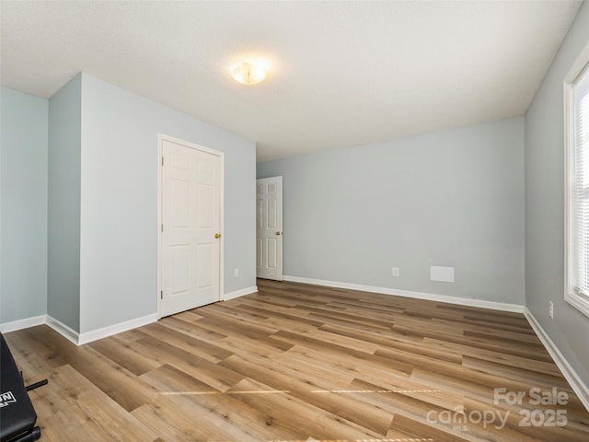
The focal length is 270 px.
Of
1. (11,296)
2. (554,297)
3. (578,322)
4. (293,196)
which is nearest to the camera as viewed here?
(578,322)

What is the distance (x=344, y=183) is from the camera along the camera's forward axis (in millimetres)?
4980

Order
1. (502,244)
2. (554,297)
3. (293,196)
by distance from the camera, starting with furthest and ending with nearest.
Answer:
(293,196)
(502,244)
(554,297)

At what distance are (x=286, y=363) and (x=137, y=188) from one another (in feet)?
7.85

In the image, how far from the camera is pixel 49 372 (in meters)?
2.05

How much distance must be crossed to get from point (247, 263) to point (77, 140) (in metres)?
2.74

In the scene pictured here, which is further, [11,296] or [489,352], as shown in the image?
[11,296]

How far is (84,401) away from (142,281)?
147cm

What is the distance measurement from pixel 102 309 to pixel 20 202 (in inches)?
60.3

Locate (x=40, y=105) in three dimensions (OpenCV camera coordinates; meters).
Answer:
(-2.88, -1.31, 3.11)

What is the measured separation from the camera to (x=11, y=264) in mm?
2900

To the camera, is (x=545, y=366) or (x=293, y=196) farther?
(x=293, y=196)

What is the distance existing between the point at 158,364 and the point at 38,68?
2.87m

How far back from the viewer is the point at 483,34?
204cm

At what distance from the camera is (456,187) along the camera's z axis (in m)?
3.99

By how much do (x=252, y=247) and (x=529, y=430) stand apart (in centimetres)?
382

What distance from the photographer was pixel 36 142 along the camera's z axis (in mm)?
3076

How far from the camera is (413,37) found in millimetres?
2080

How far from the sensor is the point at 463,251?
393 cm

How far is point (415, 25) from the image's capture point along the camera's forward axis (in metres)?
1.96

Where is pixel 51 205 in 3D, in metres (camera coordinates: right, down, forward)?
(-2.69, -0.17, 3.04)

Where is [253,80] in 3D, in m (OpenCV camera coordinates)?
(-0.37, -1.27, 2.49)

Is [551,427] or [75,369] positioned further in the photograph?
[75,369]
